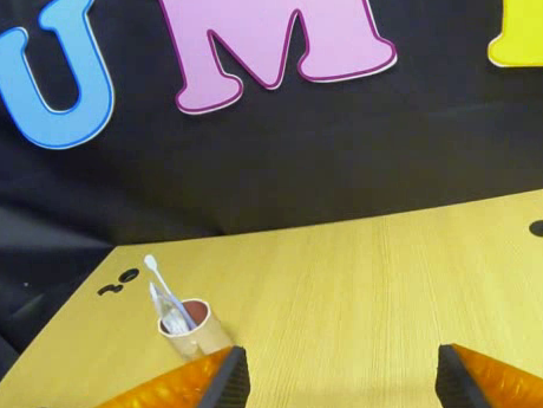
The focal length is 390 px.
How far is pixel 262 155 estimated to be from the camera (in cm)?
64.9

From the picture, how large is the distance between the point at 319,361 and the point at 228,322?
182 millimetres

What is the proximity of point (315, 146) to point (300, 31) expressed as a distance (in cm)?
21.7

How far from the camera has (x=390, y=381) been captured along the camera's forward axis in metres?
0.38

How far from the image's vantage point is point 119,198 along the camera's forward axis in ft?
2.54

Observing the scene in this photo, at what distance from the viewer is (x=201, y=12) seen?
494 millimetres

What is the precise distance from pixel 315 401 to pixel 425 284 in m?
0.25

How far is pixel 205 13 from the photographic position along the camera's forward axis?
494 mm

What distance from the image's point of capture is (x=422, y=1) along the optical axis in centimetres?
44.4

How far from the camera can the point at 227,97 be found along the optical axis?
1.894 feet

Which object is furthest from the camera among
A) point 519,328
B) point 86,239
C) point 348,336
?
point 86,239

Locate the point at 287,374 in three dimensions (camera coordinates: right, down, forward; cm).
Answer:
(1.3, 24.7, 44.5)

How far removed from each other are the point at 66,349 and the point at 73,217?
1.147 feet

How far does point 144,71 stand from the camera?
0.56m

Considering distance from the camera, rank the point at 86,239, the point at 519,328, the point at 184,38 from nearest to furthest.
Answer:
the point at 519,328 → the point at 184,38 → the point at 86,239

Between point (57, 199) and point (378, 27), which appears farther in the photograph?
point (57, 199)

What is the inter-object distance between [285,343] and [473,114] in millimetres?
498

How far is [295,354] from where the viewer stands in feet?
1.56

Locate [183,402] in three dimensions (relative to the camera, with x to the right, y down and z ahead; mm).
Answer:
(-32, 74, 108)

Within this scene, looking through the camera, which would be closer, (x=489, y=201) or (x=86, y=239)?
(x=489, y=201)

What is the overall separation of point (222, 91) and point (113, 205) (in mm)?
403

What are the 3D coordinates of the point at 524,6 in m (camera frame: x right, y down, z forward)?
(0.367, -0.340, 0.403)

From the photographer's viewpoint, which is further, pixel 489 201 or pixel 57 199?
pixel 57 199
